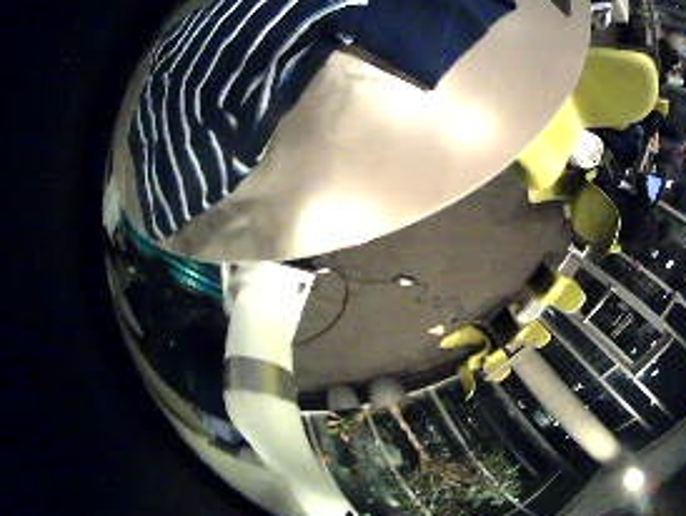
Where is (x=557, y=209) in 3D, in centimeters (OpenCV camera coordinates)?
(209.2, -40.1, 99.3)

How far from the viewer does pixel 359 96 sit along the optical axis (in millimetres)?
119

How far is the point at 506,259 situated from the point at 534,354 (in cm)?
244.2

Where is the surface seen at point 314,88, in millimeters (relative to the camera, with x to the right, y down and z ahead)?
(-37, -121, 117)

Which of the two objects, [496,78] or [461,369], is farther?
[461,369]

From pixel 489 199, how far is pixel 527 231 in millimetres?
761

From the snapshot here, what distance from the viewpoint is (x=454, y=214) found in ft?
3.327

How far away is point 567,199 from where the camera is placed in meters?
0.742

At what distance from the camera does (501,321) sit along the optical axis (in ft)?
6.999

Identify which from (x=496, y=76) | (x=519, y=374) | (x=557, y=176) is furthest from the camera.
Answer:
(x=519, y=374)

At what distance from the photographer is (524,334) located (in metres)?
1.853

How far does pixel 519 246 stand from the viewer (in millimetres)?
1263

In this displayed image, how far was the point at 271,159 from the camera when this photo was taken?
0.152 m

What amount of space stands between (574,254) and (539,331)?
1507 mm

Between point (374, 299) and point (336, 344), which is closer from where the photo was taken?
point (374, 299)

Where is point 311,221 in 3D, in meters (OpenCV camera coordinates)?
(-0.030, -0.033, 0.189)

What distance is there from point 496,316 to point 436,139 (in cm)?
314.9

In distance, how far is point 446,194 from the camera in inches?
6.77

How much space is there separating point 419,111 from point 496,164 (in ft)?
0.391

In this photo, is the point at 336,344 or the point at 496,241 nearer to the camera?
the point at 496,241

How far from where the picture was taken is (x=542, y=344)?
5.252ft

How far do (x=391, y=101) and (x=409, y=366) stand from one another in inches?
121.26

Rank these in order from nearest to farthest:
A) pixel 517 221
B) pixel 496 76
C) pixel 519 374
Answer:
pixel 496 76
pixel 517 221
pixel 519 374
